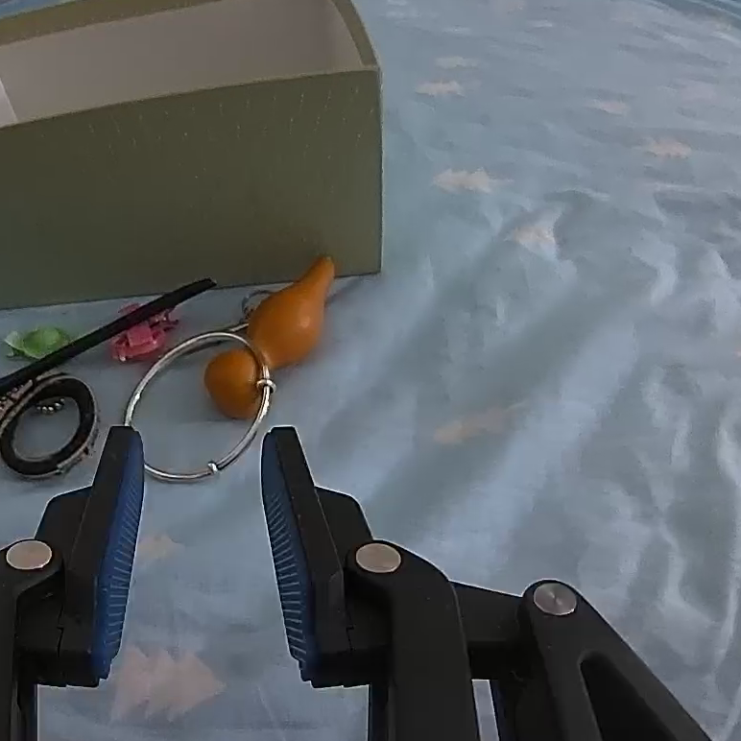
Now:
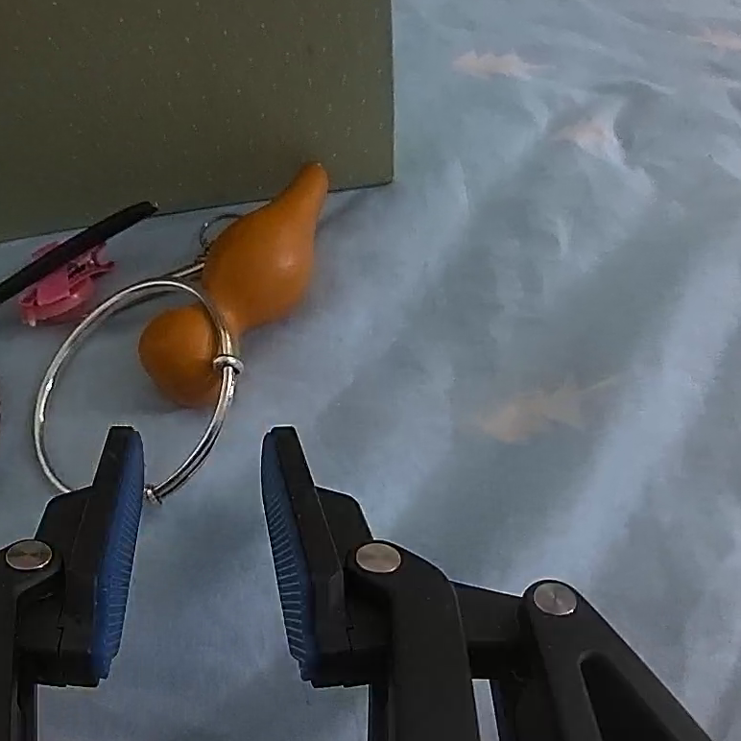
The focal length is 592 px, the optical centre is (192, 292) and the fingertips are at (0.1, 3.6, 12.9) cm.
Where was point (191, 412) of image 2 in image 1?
[240, 421]
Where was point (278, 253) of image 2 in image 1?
[299, 317]
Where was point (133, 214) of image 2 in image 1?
[197, 287]
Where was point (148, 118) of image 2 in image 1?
[212, 221]
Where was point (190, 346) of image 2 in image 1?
[241, 374]
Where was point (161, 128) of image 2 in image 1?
[221, 228]
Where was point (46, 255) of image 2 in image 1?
[131, 313]
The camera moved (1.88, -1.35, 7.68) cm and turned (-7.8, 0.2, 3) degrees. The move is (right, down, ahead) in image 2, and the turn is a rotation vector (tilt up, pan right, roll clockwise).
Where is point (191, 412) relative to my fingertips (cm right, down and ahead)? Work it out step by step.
In image 1: (240, 421)
Lens distortion: small
Without the rotation = (240, 421) rotated by (7.8, -0.2, -3) degrees = (241, 336)
Shift in y = 336 − 412 = -76 px
Pixels from centre = 336 − 292 = 44 px
Depth = (focal length × move down − pixels from centre × move ahead) / shift = (592 × (-1.35) − 44 × 7.68) / (-76) = (-799.2 − 337.92) / (-76) = -1137.12 / (-76) = 15.0 cm
Right of the camera = (x − centre x) × depth / focal length = (191 − 192) × 15.0 / 592 = 0.0 cm
Down from the camera = (y − centre y) × depth / focal length = (412 − 292) × 15.0 / 592 = 3.0 cm
From the fingertips = (right, down, depth) − fingertips = (0.0, 3.0, 15.0) − (0.1, 3.6, 12.9) = (-0.1, -0.6, 2.1) cm
Between the fingers? no
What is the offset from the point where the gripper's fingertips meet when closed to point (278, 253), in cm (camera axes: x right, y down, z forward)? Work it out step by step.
In image 1: (299, 317)
Lens distortion: small
Without the rotation = (299, 317) rotated by (7.8, -0.2, -3) degrees = (296, 231)
Shift in y = 231 − 253 = -22 px
Pixels from centre = 231 − 292 = -61 px
Depth = (focal length × move down − pixels from centre × move ahead) / shift = (592 × (-1.35) − (-61) × 7.68) / (-22) = (-799.2 − (-468.48)) / (-22) = -330.72 / (-22) = 15.0 cm
Right of the camera = (x − centre x) × depth / focal length = (278 − 192) × 15.0 / 592 = 2.2 cm
Down from the camera = (y − centre y) × depth / focal length = (253 − 292) × 15.0 / 592 = -1.0 cm
From the fingertips = (right, down, depth) − fingertips = (2.2, -1.0, 15.0) − (0.1, 3.6, 12.9) = (2.1, -4.6, 2.1) cm
Between the fingers? no
